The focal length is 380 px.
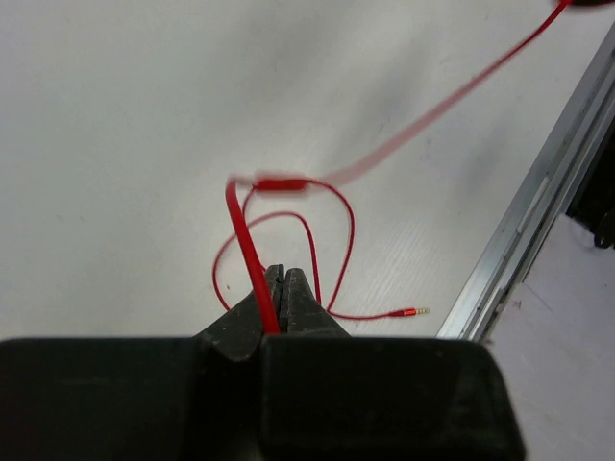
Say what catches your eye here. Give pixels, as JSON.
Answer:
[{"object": "cord", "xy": [250, 248]}]

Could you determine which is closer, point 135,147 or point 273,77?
point 135,147

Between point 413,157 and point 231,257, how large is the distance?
214 mm

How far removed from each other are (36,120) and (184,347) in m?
0.43

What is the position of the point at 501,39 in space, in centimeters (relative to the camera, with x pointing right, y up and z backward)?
(23.5, 22.7, -43.6)

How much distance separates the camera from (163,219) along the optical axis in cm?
35.7

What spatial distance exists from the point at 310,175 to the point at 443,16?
25.6cm

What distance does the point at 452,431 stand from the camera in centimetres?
3.0

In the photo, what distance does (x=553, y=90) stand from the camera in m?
0.43

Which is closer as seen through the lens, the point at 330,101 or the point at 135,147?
the point at 135,147

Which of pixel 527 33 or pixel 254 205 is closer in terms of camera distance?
pixel 254 205

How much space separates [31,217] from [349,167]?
307 millimetres

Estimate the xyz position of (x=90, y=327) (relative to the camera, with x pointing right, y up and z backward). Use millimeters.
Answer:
(-185, -83, -331)

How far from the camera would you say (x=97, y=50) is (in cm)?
38.7

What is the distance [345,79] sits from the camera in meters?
0.41

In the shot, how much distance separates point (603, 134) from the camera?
1.376ft

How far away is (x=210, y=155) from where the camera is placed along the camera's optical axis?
375mm

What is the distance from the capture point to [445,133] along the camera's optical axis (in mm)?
404
